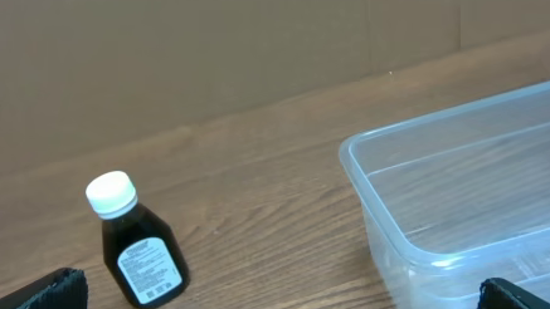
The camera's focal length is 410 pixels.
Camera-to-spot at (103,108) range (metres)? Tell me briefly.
Maybe 0.582 metres.
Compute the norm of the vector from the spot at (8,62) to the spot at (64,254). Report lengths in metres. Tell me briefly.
Best guess: 0.288 metres.
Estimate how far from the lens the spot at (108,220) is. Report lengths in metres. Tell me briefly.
It's 0.282 metres away.
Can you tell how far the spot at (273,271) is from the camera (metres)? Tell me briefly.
I'd estimate 0.329 metres.
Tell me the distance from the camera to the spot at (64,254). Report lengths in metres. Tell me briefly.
Roughly 0.410 metres.
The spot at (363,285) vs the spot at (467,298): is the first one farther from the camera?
Yes.
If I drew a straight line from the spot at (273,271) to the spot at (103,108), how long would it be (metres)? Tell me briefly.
Roughly 0.385 metres.
